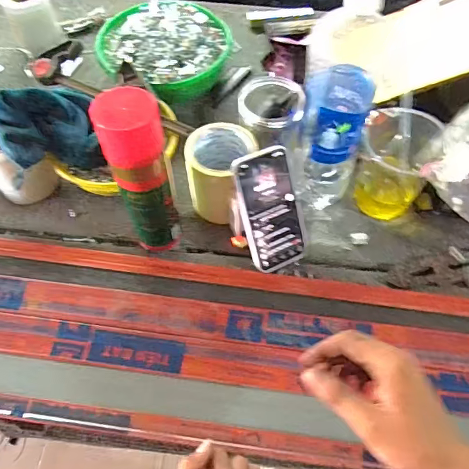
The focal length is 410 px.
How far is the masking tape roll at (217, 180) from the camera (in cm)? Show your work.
Edges: (220, 122), (220, 224)
Actual span across the line of sight ≈ 14.6 cm
Apparent span = 224 - 122 = 102 px
Distance = focal length * actual span / apparent span = 410 * 14.6 / 102 = 58.7 cm
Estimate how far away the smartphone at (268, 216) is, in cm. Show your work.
Edges: (249, 154), (278, 271)
Actual span across the line of sight ≈ 16.3 cm
Apparent span = sqrt((278 - 249)^2 + (271 - 154)^2) = 121 px
Distance = focal length * actual span / apparent span = 410 * 16.3 / 121 = 55.2 cm
